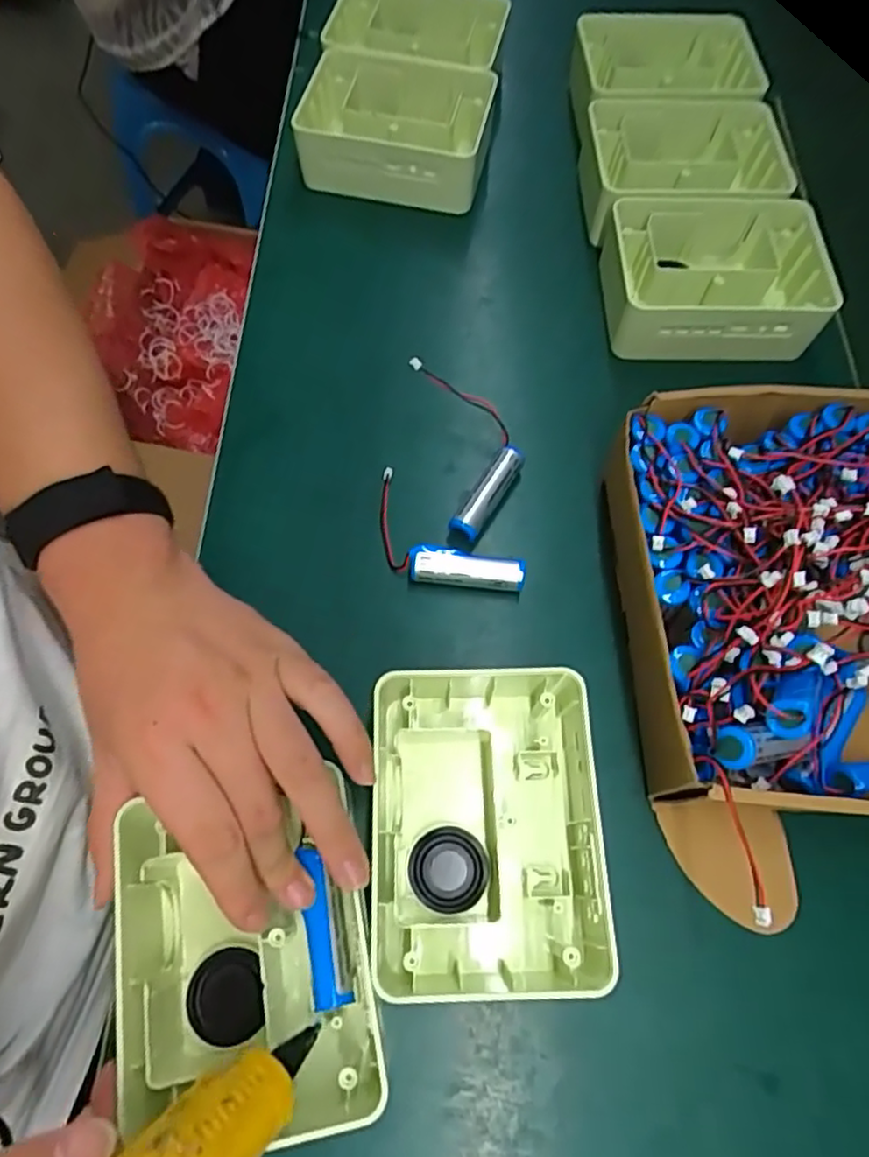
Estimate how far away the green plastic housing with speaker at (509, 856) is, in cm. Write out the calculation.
Opposite edges: (494, 668), (494, 1001)
Physical span ≈ 16.3 cm
Span in pixels = 1001 - 668 = 333 px
Focal length ≈ 660 px
Depth = focal length × physical span / span in pixels = 660 × 16.3 / 333 = 32.3 cm
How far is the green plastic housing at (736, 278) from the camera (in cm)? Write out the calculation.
Opposite edges: (599, 278), (837, 278)
Physical span ≈ 16.8 cm
Span in pixels = 837 - 599 = 238 px
Depth = focal length × physical span / span in pixels = 660 × 16.8 / 238 = 46.6 cm
